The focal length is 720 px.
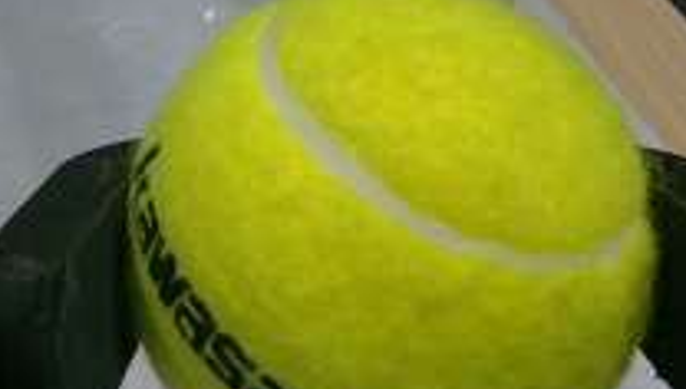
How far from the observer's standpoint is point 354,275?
68mm

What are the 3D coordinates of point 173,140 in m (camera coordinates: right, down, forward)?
(-0.019, -0.006, 0.079)

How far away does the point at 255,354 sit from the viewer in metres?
0.072

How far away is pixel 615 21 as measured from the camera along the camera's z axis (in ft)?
1.436

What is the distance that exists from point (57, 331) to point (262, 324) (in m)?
0.019

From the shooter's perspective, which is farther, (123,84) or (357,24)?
(123,84)

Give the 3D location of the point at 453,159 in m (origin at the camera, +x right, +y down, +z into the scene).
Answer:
(0.011, -0.003, 0.070)

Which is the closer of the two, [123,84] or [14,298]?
[14,298]

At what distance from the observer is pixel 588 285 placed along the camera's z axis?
74 millimetres

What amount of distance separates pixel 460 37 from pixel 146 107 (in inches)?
11.04

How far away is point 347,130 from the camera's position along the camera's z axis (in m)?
0.070

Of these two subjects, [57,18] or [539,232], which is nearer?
[539,232]

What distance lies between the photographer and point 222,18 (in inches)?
14.52

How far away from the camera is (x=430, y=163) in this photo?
69mm

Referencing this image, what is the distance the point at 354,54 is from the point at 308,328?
0.029m

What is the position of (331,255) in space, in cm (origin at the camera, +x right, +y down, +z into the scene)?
(-0.1, 0.6, 6.8)

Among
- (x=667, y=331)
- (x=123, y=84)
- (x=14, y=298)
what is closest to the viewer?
(x=14, y=298)

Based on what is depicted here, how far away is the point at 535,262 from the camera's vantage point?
0.071 meters

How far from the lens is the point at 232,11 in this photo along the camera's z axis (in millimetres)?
372

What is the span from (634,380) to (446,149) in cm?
27.5

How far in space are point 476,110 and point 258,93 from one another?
22 millimetres

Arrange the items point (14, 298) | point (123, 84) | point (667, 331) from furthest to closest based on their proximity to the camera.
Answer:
point (123, 84) > point (667, 331) > point (14, 298)
